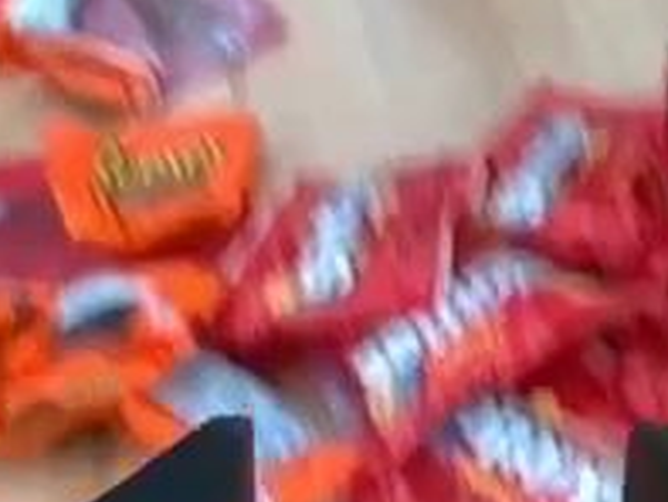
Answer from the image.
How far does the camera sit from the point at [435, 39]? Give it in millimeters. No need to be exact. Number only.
395
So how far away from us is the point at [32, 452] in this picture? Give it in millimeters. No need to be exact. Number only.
305
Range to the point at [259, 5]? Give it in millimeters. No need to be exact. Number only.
436
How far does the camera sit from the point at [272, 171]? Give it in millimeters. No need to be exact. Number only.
365
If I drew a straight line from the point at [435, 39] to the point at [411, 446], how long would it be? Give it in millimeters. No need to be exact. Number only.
185
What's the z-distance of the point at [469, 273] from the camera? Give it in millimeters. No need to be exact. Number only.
275
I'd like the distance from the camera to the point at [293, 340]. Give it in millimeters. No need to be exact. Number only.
291
